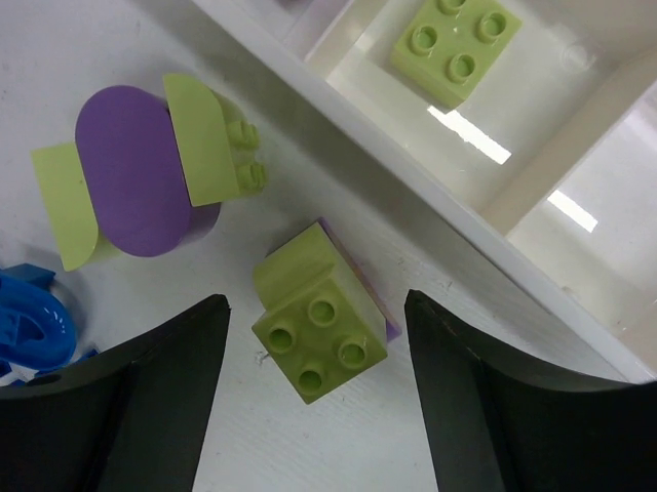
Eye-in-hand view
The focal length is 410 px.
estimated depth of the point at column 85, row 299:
7.6 in
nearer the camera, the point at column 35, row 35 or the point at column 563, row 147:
the point at column 563, row 147
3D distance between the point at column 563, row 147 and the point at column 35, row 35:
8.6 in
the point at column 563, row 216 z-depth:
6.5 in
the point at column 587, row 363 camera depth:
7.1 in
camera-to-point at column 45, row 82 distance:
6.9 in
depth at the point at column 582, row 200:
6.4 in
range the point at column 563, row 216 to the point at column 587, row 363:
2.7 in
